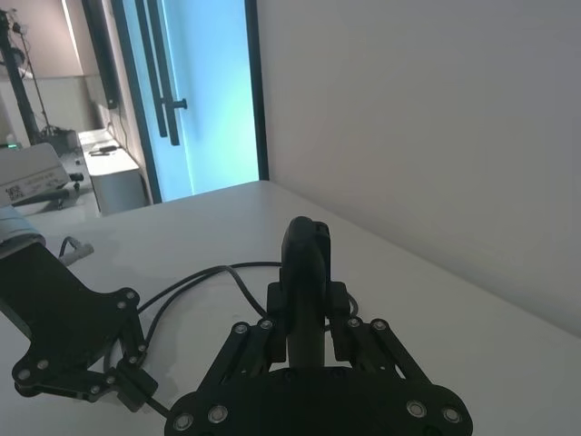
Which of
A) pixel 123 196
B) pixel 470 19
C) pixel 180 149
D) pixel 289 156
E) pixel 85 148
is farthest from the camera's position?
pixel 85 148

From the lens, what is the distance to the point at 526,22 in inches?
12.82

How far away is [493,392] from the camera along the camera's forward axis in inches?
11.57

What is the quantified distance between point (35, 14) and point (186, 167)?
294.2 cm

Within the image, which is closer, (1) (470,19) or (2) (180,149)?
(1) (470,19)

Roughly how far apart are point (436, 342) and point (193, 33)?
1032 millimetres

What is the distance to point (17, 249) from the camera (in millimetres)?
265

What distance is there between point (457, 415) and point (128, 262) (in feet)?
1.58

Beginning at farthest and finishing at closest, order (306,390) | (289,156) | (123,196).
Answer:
1. (123,196)
2. (289,156)
3. (306,390)

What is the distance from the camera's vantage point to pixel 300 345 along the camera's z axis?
0.16 meters

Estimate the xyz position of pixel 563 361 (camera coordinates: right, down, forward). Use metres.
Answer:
(0.247, 0.131, 0.321)

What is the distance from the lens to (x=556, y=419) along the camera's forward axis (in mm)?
272

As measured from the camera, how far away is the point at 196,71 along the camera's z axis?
42.48 inches

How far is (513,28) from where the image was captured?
33.6cm

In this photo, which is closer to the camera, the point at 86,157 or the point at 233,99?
the point at 233,99

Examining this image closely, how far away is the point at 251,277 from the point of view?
1.475 ft

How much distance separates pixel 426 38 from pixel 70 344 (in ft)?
1.51

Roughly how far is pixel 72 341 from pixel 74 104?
3.98m

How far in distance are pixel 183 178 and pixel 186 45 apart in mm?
592

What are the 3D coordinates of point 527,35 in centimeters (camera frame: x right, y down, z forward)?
(21.9, -16.9, 32.8)

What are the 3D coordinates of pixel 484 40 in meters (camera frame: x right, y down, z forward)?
(0.197, -0.182, 0.361)

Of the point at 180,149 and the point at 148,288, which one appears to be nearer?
the point at 148,288

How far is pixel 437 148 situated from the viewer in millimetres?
446
